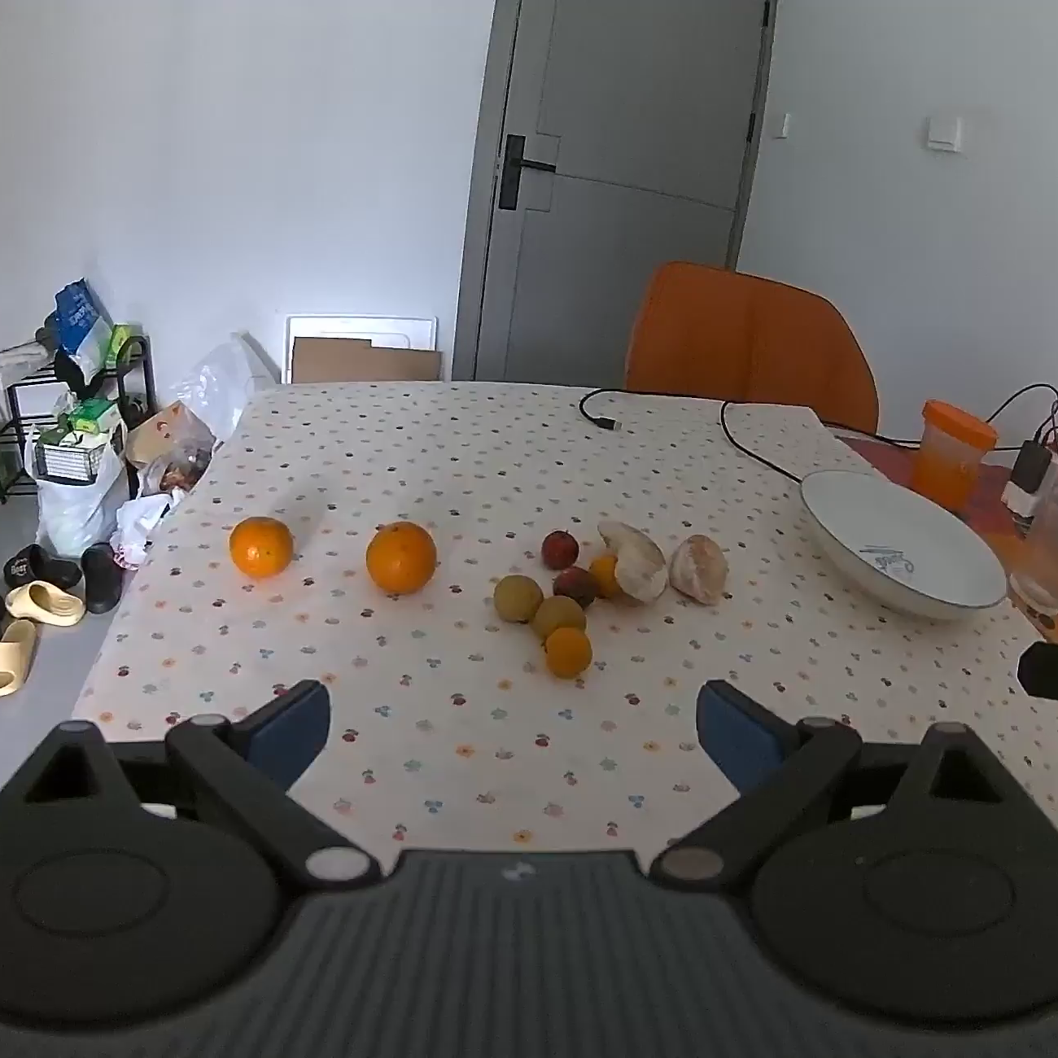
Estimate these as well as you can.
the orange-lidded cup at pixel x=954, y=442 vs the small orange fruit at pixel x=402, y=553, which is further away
The orange-lidded cup
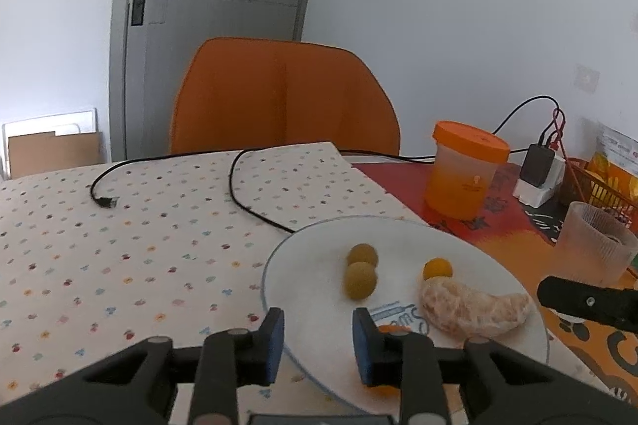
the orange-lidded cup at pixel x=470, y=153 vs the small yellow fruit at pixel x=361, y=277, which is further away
The orange-lidded cup
